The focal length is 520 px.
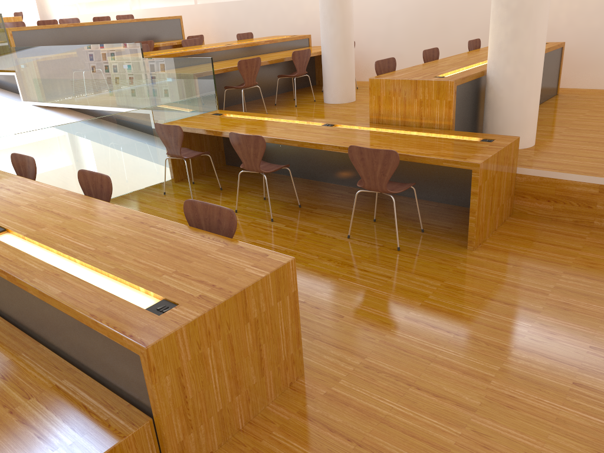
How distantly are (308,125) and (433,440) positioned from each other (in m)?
3.13

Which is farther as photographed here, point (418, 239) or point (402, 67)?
point (402, 67)

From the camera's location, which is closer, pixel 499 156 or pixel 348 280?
pixel 348 280

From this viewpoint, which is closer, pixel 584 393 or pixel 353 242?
pixel 584 393

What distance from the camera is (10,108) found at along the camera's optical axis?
26.3 feet

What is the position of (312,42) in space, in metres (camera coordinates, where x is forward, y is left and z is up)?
(9.01, -0.18, 3.17)

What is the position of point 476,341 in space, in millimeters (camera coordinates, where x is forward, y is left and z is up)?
(2575, -858, -568)

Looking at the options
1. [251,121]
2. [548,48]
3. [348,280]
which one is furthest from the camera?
[548,48]

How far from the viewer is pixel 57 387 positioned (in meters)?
2.00

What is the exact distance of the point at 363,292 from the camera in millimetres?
3080

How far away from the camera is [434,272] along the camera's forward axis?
3.25 meters

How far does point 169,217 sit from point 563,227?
10.1 ft

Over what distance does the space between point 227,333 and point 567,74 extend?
6.49 m

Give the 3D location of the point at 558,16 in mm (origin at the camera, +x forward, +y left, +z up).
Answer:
(6588, -3228, 2641)

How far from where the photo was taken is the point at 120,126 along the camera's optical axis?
16.1 ft

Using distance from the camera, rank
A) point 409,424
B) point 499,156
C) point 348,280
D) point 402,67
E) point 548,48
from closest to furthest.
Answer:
1. point 409,424
2. point 348,280
3. point 499,156
4. point 548,48
5. point 402,67

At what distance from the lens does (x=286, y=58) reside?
6861 mm

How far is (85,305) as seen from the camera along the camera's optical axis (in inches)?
76.7

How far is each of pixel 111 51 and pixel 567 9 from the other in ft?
18.5

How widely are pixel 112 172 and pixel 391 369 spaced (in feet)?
11.7

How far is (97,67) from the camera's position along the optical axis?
21.6 ft

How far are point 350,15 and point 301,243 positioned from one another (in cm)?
392

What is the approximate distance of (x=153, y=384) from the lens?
1.73 m
